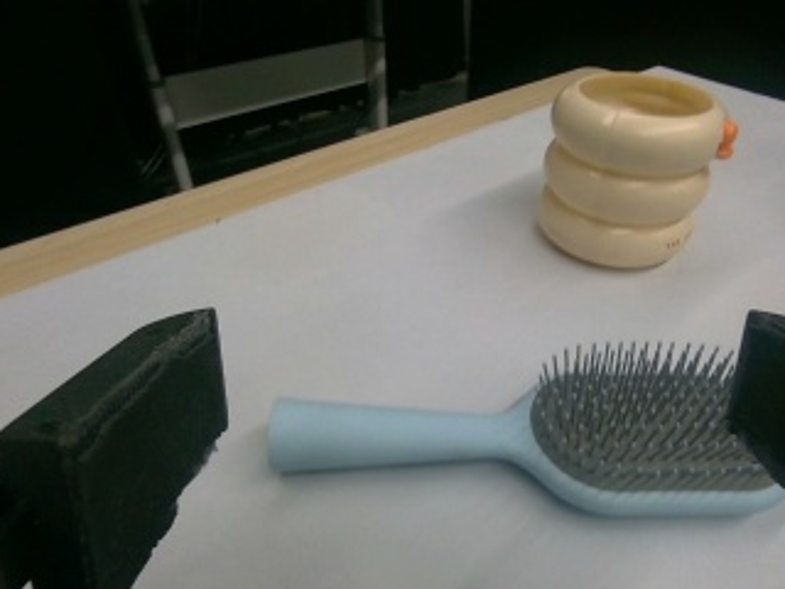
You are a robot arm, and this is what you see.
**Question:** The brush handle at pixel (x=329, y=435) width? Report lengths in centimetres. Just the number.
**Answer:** 2.3

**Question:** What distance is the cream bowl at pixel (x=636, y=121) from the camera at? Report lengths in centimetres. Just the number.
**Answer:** 29.0

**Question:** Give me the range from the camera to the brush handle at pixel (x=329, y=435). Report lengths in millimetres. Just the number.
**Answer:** 219

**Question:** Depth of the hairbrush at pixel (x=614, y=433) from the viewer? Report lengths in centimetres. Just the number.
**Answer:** 21.6

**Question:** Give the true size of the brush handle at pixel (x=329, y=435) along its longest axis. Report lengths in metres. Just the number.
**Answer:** 0.099

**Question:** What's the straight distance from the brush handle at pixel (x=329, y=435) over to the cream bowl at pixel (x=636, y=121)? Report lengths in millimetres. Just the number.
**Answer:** 228

